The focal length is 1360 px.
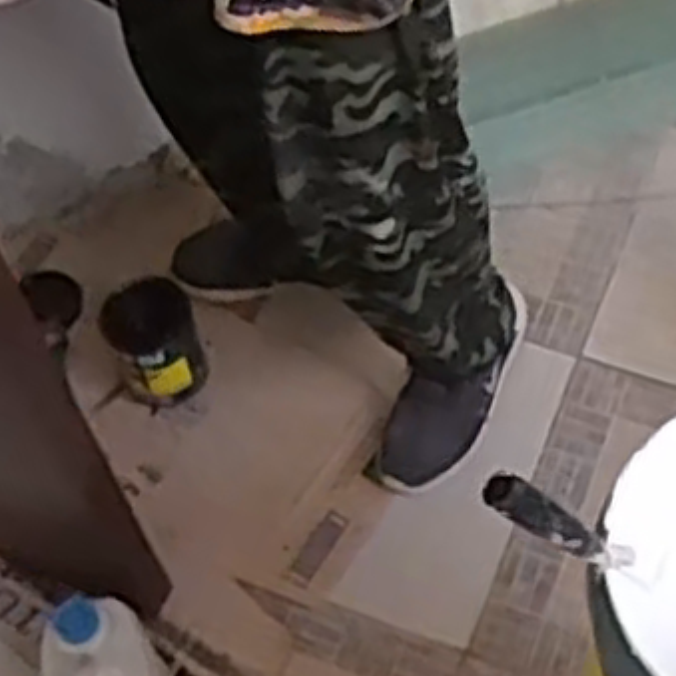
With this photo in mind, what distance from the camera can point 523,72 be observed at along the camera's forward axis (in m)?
1.953

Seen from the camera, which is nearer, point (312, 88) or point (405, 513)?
point (312, 88)

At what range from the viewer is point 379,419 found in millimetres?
1724

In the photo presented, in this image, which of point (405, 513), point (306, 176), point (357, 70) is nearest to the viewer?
point (357, 70)

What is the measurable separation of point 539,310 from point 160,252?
21.30 inches

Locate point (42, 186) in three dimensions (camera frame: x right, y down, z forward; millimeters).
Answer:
(-397, -206, 1881)

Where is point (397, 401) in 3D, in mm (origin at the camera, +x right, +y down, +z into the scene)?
(77, 81, 1737)

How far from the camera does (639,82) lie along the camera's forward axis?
195.4 centimetres

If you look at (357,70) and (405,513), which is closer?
(357,70)

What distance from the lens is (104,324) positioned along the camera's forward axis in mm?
1714

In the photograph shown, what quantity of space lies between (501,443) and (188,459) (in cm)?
39.4

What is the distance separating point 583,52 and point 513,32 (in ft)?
0.352

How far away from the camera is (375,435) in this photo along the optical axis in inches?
67.77

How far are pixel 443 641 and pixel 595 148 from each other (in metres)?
0.761

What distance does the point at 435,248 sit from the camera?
4.545 feet

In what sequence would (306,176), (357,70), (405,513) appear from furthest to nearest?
(405,513) > (306,176) > (357,70)

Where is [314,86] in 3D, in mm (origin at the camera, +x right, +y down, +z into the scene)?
(-19, -206, 1114)

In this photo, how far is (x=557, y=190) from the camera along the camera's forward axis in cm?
194.4

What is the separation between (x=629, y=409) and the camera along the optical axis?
172.7 cm

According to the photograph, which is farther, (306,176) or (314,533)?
(314,533)

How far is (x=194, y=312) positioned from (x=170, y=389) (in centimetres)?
12.3

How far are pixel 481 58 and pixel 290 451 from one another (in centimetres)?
64.4

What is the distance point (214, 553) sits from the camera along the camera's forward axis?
5.505ft
